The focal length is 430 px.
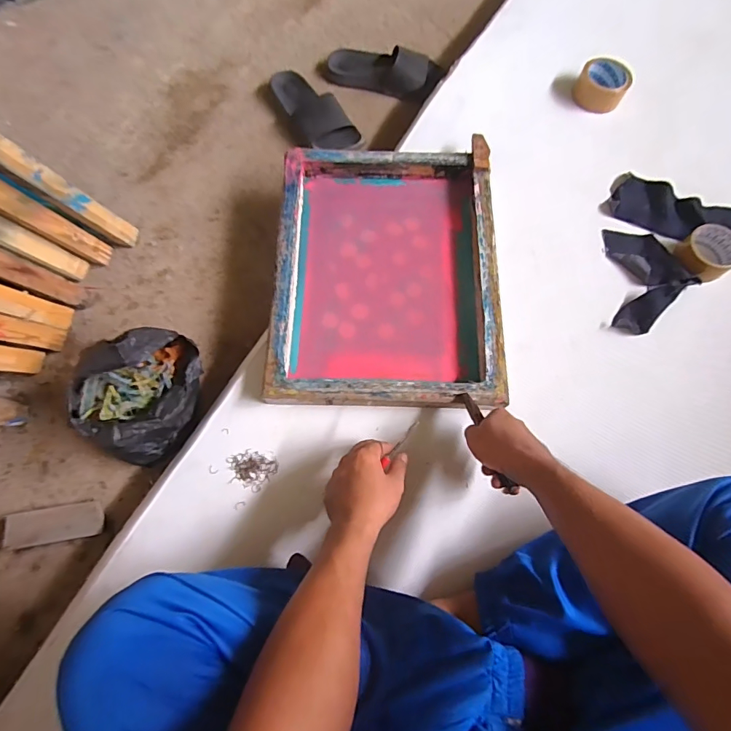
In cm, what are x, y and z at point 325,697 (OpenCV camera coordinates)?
(-3.2, 26.5, 34.5)

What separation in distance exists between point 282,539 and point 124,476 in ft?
0.925

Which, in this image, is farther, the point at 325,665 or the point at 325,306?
the point at 325,306

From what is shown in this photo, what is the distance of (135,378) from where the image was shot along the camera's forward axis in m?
0.621

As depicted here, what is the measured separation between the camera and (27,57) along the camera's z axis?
3.051 ft

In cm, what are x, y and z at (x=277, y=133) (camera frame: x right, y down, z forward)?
(-18.0, -47.7, 89.1)

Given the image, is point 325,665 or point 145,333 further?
point 145,333

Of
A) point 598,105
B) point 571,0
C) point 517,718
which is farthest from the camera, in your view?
point 571,0

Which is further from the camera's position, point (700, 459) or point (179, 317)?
point (179, 317)

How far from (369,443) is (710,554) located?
0.362m

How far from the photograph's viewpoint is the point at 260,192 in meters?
0.843

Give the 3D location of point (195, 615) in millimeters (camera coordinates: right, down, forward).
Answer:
(-159, 233, 404)

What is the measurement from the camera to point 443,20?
100.4cm

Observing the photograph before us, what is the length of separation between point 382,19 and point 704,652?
1.242 m

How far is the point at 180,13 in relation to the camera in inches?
40.41

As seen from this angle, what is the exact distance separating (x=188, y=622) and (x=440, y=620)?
10.35 inches

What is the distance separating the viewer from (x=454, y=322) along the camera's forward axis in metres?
0.692

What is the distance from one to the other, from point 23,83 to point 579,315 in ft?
3.874

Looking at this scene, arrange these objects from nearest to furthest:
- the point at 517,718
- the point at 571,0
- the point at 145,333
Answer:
the point at 517,718, the point at 145,333, the point at 571,0

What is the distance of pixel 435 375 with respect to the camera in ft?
2.162

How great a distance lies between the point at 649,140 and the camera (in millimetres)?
827

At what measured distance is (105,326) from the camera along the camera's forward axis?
29.92 inches

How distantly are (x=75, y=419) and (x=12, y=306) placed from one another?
231 mm
